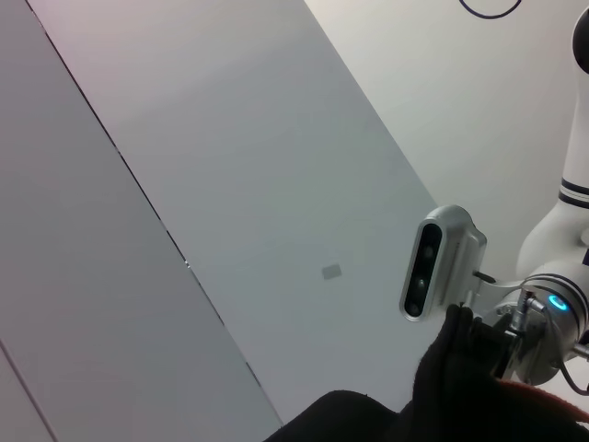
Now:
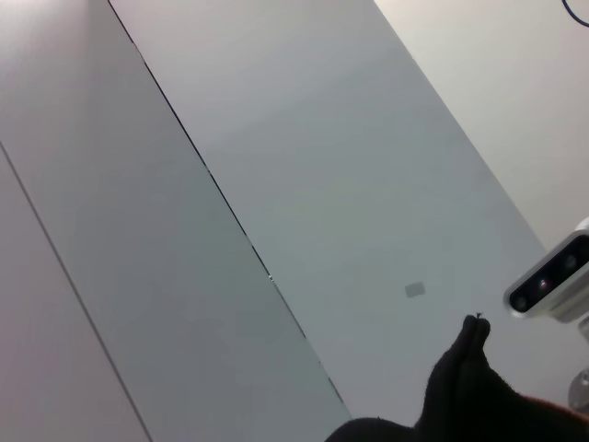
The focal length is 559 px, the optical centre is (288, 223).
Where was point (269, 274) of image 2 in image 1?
[185, 260]
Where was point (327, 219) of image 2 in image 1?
[244, 202]
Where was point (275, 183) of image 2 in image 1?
[190, 165]
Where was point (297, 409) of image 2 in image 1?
[214, 396]
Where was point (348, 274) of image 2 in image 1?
[266, 258]
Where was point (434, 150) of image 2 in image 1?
[350, 134]
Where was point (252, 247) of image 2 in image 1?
[167, 231]
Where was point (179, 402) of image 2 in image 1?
[86, 397]
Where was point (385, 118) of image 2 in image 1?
[302, 100]
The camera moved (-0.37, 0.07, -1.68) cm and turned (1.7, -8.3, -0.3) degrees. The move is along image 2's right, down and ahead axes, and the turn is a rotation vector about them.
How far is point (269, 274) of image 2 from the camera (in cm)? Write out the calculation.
Match in image 1: (185, 260)
Lens distortion: small
Without the rotation = (185, 260) rotated by (-1.7, 8.3, 0.3) degrees = (267, 276)
Shift in x = 267 - 269 = -2 px, too small to triangulate
Depth ≈ 97.8 cm
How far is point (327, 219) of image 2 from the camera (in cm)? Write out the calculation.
Match in image 1: (244, 202)
Lens distortion: small
Without the rotation = (244, 202) rotated by (-1.7, 8.3, 0.3) degrees = (325, 219)
Shift in x = 325 - 327 = -2 px, too small to triangulate
Depth ≈ 95.8 cm
